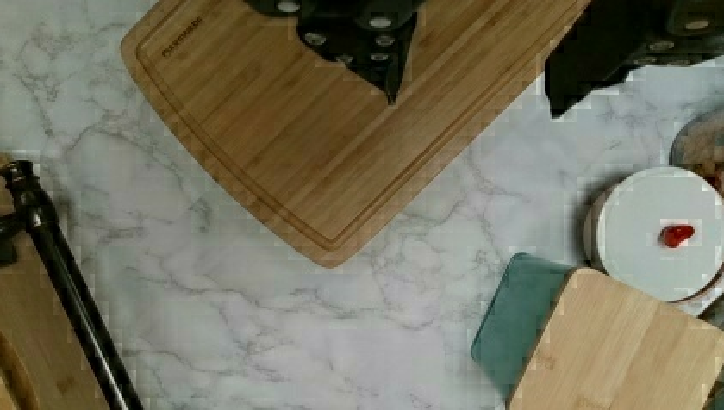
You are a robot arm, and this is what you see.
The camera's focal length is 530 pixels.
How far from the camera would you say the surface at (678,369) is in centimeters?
The depth is 34.6cm.
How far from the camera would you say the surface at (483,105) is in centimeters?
The depth is 49.0cm.
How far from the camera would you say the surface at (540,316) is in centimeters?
The depth is 36.9cm.
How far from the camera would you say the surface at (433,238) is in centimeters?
The depth is 50.1cm.
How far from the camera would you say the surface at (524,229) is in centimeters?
The depth is 49.8cm.
